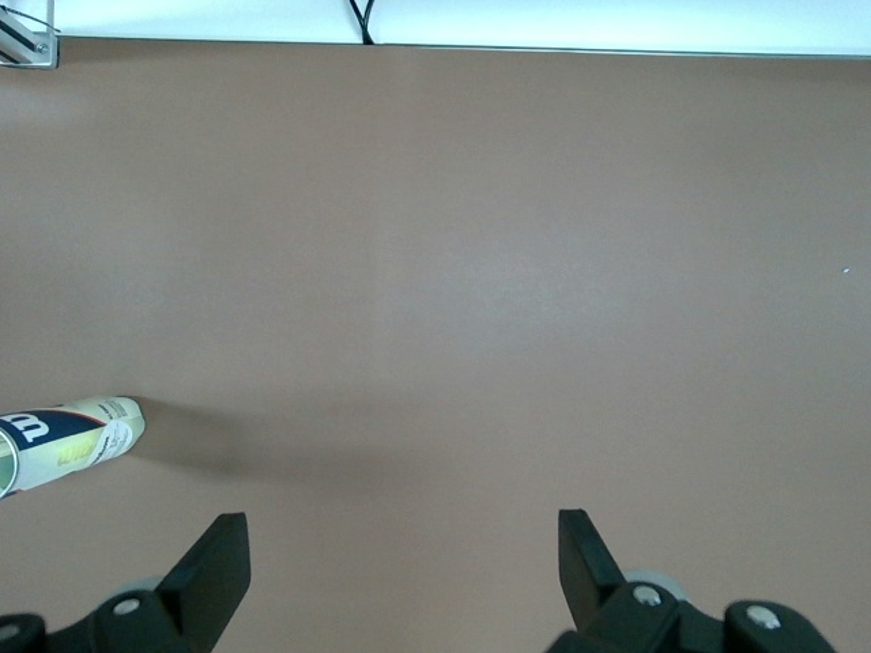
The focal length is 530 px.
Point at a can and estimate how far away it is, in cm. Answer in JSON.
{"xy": [46, 442], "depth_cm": 48.9}
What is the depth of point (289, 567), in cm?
64.6
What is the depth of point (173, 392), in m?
0.648
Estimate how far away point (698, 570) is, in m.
0.646
